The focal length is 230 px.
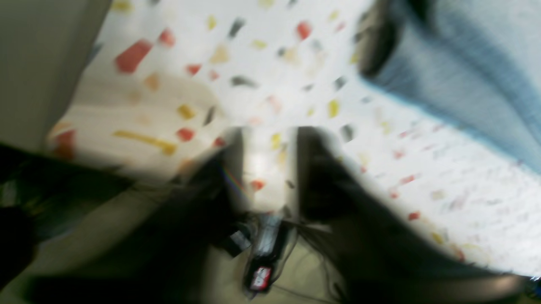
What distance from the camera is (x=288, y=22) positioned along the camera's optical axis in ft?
0.528

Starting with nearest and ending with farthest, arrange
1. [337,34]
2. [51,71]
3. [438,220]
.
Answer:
[51,71] < [337,34] < [438,220]

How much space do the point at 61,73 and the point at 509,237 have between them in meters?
0.435

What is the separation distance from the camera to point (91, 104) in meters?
0.113

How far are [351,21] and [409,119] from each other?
10.0cm

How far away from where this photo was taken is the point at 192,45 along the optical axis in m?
0.136

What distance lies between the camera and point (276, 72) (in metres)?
0.159

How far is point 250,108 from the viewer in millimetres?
153

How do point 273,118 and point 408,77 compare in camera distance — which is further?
point 408,77

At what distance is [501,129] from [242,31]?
293 mm

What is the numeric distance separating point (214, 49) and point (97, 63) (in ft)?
0.204

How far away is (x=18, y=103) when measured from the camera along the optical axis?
4.26 inches

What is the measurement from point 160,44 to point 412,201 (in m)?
0.234

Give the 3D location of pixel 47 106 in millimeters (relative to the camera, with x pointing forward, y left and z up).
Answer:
(112, 113, 24)

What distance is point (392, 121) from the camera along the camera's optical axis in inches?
7.90

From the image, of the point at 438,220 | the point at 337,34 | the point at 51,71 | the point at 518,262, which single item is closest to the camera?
the point at 51,71

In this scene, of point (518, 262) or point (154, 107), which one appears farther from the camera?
point (518, 262)

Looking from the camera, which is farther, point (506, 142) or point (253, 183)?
point (506, 142)

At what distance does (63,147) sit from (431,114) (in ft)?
0.897

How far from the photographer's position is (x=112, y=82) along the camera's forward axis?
118mm

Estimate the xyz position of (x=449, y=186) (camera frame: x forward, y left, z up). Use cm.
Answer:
(23.1, -17.7, -3.3)

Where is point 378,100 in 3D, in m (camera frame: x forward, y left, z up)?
(0.193, -0.087, 0.046)

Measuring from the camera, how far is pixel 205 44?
13.9 cm
